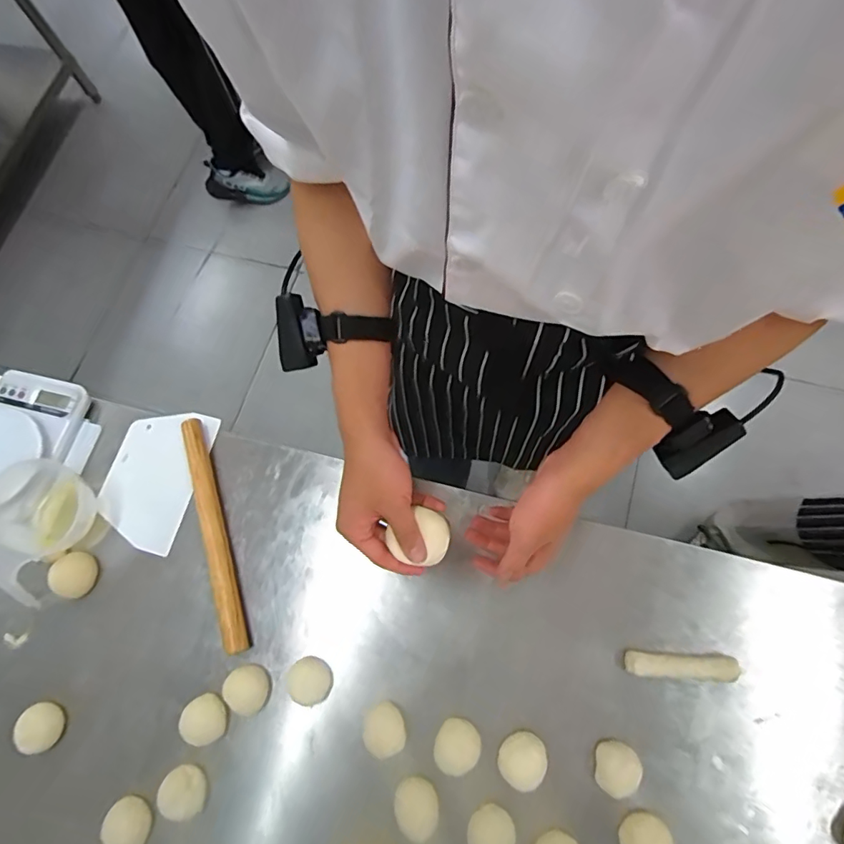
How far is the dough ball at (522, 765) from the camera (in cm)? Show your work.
Edge pixels: (522, 730), (522, 792)
Real size ≈ 6.7 cm
Apparent size = 792 - 730 = 62 px
Focal length ≈ 500 px
Depth = focal length · real size / apparent size = 500 · 6.7 / 62 = 54.0 cm
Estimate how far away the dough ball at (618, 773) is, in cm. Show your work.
Edge pixels: (616, 739), (616, 799)
Real size ≈ 6.3 cm
Apparent size = 799 - 739 = 60 px
Depth = focal length · real size / apparent size = 500 · 6.3 / 60 = 52.5 cm
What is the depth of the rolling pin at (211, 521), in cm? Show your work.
Edge pixels: (190, 417), (238, 654)
Real size ≈ 30.7 cm
Apparent size = √((238 - 190)² + (654 - 417)²) = 242 px
Depth = focal length · real size / apparent size = 500 · 30.7 / 242 = 63.4 cm
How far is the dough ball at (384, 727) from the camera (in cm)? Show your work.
Edge pixels: (384, 701), (384, 759)
Real size ≈ 6.5 cm
Apparent size = 759 - 701 = 58 px
Depth = focal length · real size / apparent size = 500 · 6.5 / 58 = 56.0 cm
